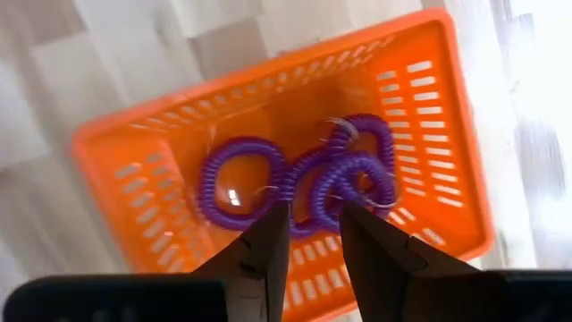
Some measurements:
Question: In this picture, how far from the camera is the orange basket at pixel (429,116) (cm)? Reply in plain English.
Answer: About 14.1 cm.

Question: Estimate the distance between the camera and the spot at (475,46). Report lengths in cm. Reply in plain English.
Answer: Its depth is about 18.1 cm.

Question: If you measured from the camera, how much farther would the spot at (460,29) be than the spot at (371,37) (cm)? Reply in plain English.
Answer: 6.6 cm, approximately.

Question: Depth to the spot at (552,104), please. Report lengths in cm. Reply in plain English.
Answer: 19.6 cm.

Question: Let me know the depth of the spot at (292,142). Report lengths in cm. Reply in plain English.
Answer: The camera is 17.1 cm from the spot at (292,142).

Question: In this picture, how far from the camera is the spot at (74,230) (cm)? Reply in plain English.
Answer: Roughly 16.3 cm from the viewpoint.

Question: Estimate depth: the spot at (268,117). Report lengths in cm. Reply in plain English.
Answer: Depth: 16.5 cm.

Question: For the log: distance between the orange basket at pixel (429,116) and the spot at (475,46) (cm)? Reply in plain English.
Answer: It comes to 8.0 cm.

